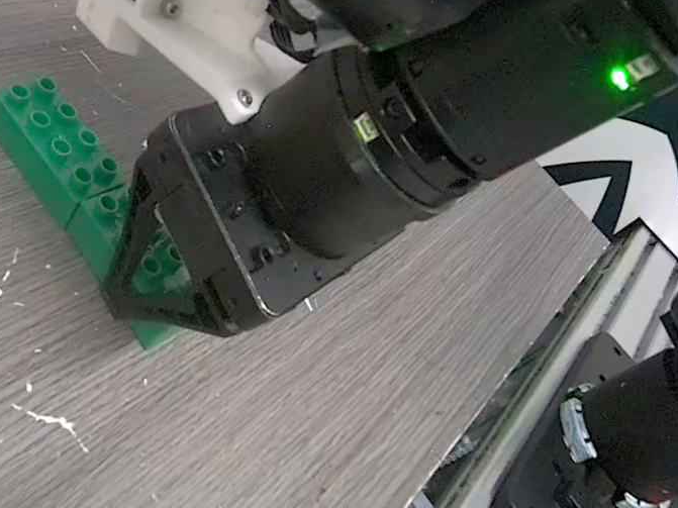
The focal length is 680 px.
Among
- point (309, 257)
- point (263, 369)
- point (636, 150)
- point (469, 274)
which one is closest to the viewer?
point (309, 257)

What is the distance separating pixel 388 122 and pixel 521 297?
13.59 inches

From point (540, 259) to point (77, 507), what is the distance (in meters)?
0.42

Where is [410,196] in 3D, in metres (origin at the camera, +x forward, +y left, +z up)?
(0.202, -0.018, 0.015)

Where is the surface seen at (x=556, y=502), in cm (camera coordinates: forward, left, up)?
(38.6, -10.3, -11.8)

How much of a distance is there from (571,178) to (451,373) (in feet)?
1.25

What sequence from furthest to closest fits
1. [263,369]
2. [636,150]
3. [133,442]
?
[636,150] > [263,369] > [133,442]

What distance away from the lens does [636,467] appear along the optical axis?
0.40 meters

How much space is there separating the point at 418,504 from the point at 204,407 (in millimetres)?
117

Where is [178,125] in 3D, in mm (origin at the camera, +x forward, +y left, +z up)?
(206, 51, 38)

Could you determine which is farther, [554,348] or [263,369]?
[554,348]

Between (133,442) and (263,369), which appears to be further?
(263,369)

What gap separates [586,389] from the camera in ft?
1.47

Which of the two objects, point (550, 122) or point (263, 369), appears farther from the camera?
point (263, 369)

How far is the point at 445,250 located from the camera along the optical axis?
48.3cm

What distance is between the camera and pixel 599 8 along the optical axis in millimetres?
163

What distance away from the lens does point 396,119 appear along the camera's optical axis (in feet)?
0.62

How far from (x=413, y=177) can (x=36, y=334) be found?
6.06 inches

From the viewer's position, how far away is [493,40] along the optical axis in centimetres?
17.2

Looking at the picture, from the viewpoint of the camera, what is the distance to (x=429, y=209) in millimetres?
207

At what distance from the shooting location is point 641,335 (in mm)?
579

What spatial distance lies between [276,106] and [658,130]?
56.2 centimetres

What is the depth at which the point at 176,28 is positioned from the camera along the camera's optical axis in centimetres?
23.5
